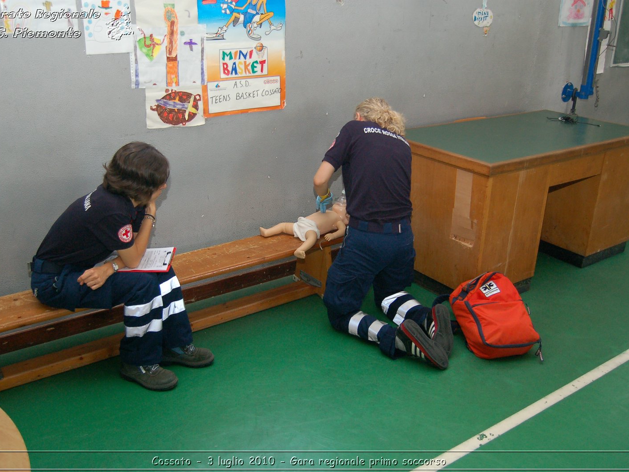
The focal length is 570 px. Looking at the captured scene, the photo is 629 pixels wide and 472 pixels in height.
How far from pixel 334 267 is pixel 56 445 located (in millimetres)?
1651

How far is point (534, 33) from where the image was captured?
495 centimetres

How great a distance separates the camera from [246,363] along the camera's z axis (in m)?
3.07

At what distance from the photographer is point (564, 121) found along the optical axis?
4603 millimetres

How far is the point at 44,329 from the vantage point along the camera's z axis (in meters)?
3.15

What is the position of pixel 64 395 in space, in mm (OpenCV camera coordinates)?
(-1237, 787, 2766)

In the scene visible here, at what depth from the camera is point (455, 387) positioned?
9.62ft

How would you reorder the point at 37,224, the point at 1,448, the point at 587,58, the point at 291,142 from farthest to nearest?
the point at 587,58, the point at 291,142, the point at 37,224, the point at 1,448

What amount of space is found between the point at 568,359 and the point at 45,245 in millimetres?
2824

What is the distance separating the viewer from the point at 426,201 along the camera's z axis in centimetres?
380

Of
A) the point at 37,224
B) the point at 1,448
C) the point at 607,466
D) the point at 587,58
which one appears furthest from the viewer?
the point at 587,58

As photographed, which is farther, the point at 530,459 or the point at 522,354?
the point at 522,354

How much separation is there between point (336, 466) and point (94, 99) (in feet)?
7.19

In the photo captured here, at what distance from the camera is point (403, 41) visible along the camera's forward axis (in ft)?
13.5

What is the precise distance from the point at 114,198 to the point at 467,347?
2089 millimetres

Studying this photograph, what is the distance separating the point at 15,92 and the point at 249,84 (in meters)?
1.32

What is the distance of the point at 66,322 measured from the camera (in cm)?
319

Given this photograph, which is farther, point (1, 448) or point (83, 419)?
point (83, 419)

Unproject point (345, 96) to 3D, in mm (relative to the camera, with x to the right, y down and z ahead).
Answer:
(219, -976, 3962)

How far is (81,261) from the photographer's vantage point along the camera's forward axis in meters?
2.69

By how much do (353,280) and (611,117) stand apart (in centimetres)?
440

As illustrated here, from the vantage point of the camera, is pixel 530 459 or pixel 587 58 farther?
pixel 587 58

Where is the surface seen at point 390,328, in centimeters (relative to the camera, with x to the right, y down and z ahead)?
(42, 51, 315)
